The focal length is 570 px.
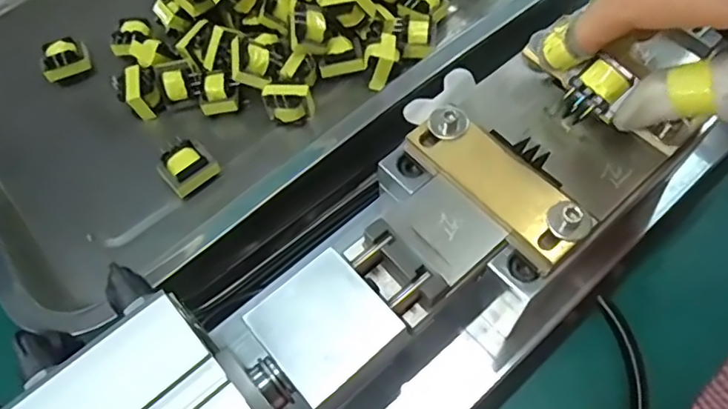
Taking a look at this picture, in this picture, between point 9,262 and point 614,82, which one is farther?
point 9,262

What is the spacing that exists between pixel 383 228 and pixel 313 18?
147mm

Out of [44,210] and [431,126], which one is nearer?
[431,126]

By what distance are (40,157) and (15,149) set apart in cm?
1.6

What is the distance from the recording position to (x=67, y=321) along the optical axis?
0.793 feet

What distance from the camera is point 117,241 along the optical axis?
0.928 feet

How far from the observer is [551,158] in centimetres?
22.5

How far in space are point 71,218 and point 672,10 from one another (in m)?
0.281

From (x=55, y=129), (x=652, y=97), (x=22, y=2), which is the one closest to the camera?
(x=652, y=97)

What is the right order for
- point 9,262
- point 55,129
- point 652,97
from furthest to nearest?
point 55,129 → point 9,262 → point 652,97

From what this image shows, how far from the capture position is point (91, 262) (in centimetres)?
27.3

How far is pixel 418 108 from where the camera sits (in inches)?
10.88

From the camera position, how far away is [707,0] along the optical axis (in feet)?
0.560

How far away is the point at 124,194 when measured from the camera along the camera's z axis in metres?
0.302

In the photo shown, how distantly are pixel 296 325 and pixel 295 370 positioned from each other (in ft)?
0.047

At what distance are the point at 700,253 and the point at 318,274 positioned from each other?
32.4 cm

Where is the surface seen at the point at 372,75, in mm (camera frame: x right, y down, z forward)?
(5, -71, 314)

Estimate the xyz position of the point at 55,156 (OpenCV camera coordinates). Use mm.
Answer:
(-171, -27, 315)

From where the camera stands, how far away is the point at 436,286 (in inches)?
7.76

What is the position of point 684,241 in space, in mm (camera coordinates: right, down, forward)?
(229, 26, 405)

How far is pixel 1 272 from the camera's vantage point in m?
0.255

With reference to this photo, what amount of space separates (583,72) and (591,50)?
11 mm
